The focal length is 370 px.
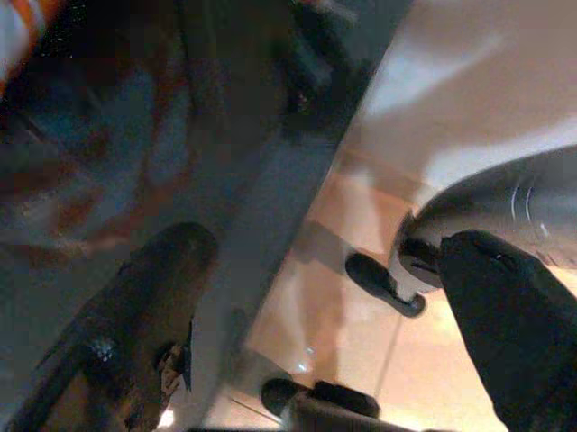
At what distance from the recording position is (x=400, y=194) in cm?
85.7

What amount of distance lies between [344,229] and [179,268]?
2.514 feet

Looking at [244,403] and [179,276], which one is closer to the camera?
[179,276]

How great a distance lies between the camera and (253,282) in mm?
210

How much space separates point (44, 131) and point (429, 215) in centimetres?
37.1

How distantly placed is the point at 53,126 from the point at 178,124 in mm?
83

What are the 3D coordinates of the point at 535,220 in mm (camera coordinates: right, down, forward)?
(192, 3, 285)

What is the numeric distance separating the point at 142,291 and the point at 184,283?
0.013 metres

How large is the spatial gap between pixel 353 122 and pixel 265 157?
0.065 meters

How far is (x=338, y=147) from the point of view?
0.780 feet

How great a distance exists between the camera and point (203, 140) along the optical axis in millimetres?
243

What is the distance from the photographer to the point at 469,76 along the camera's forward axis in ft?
1.787

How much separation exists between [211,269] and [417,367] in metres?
0.754

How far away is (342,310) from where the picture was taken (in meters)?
0.773

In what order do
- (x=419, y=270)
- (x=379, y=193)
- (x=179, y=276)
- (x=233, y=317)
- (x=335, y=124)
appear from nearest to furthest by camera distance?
(x=179, y=276) → (x=233, y=317) → (x=335, y=124) → (x=419, y=270) → (x=379, y=193)

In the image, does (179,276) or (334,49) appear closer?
(179,276)

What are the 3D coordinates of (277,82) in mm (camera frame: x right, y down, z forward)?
(-10, -95, 260)

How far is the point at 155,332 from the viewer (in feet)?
0.221

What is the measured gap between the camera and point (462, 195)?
14.20 inches

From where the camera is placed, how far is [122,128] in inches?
9.63

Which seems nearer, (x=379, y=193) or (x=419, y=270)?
(x=419, y=270)

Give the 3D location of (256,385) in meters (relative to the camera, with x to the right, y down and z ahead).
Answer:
(-0.069, 0.333, 0.719)

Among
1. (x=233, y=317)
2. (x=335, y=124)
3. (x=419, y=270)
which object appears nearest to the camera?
(x=233, y=317)
